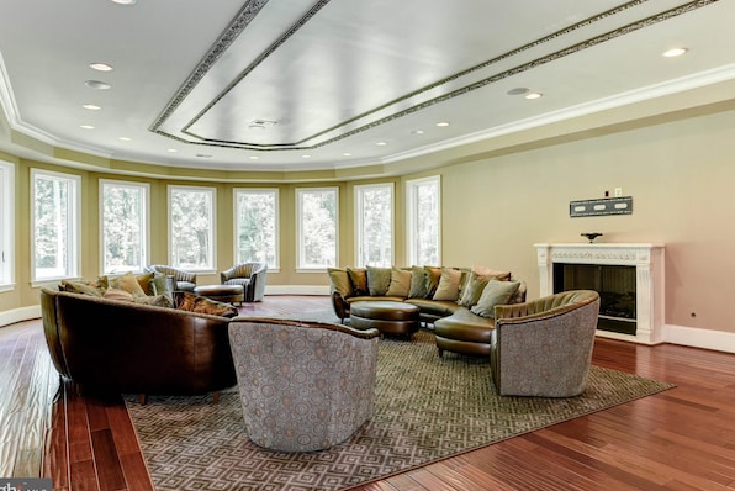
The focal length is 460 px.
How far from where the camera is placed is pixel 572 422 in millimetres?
3186

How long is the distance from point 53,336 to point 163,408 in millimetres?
1181

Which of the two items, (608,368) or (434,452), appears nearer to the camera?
(434,452)

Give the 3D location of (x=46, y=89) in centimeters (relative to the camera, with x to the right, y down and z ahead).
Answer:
(-351, -171, 497)

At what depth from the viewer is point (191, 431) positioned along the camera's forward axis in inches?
120

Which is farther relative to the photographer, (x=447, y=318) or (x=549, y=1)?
(x=447, y=318)

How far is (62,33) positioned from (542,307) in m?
4.62

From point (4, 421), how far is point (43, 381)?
1014mm

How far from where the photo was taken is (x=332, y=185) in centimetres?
1085

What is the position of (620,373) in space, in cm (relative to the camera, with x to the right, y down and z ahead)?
(239, 121, 439)

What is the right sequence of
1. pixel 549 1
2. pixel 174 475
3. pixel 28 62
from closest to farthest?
pixel 174 475
pixel 549 1
pixel 28 62

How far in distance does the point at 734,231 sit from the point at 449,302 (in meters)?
3.27

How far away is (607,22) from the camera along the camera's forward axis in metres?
3.64

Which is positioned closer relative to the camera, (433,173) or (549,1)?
(549,1)

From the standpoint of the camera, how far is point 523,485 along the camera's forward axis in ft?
7.79

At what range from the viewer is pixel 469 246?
8268mm

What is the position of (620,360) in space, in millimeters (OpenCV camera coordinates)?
(2651, 1206, 4862)

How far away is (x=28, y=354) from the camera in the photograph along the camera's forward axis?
5175 mm

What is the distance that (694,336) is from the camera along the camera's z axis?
5.46 m

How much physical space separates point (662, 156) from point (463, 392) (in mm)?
4084

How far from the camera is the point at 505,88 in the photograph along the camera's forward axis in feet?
16.8

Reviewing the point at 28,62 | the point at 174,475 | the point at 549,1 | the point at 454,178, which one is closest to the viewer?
the point at 174,475

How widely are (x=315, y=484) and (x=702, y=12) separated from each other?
13.9 feet
